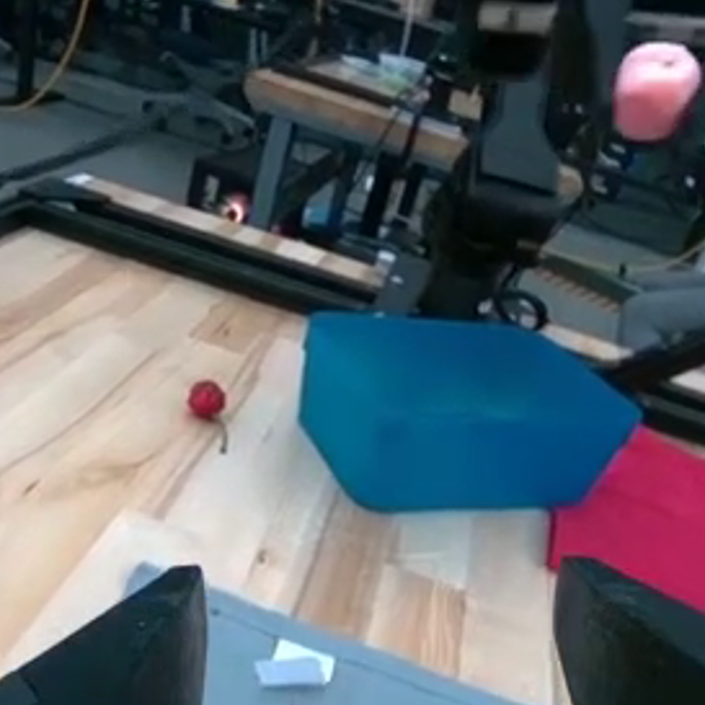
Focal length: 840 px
- The fruit — how wide is it in reality? Give it in inches. Answer in JSON.
- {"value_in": 1.1}
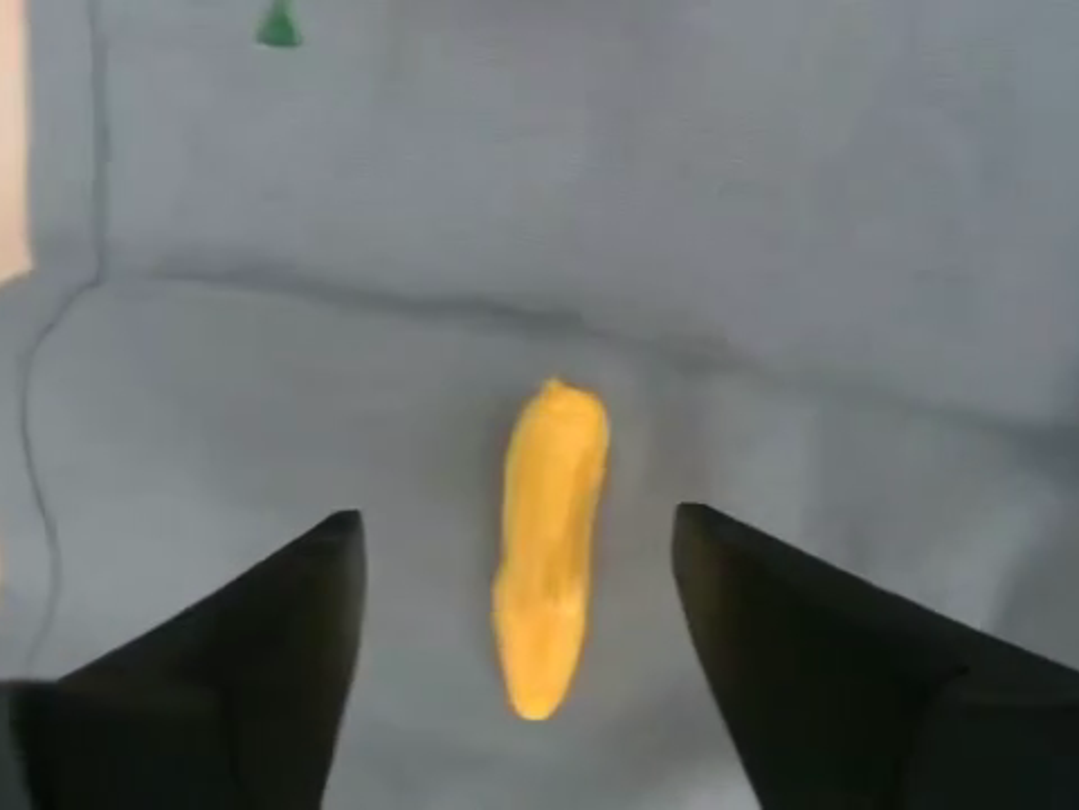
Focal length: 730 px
- The yellow pepper — how wide is it in reality? Give it in inches. Answer in JSON.
- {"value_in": 0.6}
